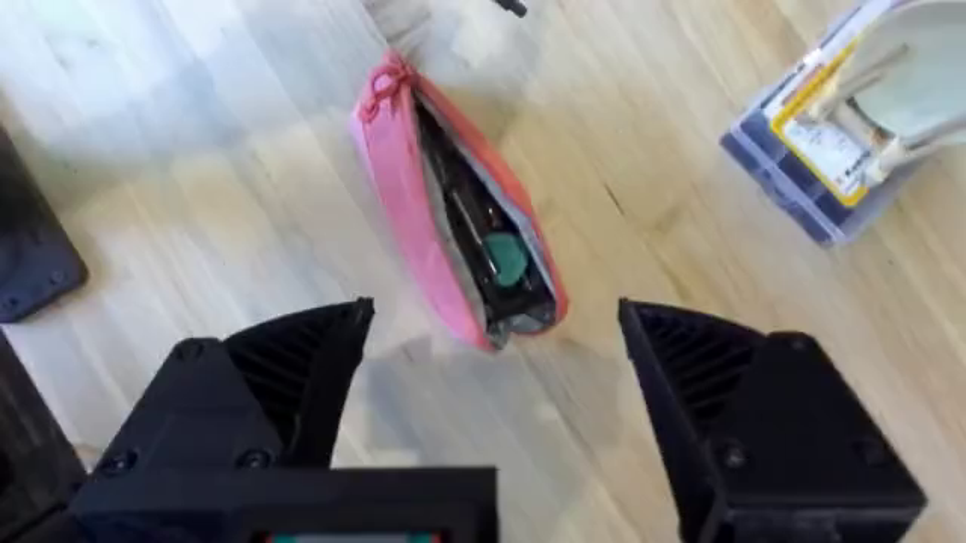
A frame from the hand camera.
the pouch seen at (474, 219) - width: 96 mm
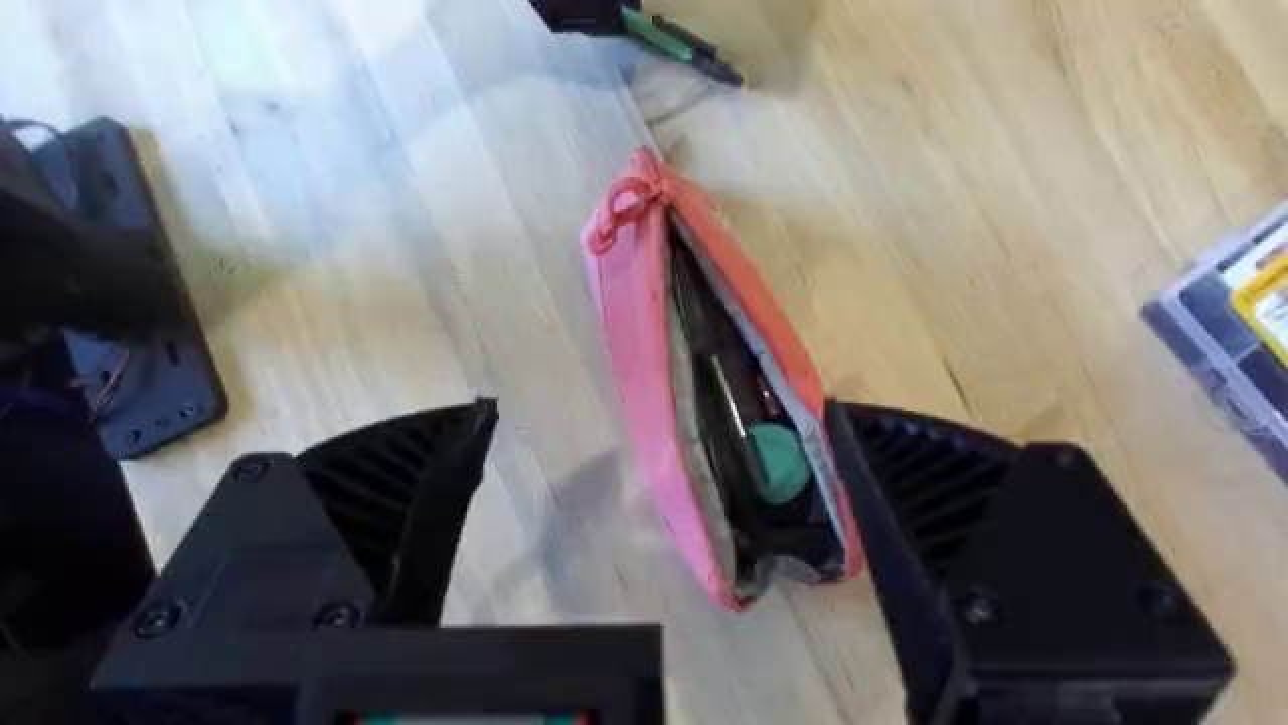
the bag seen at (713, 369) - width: 87 mm
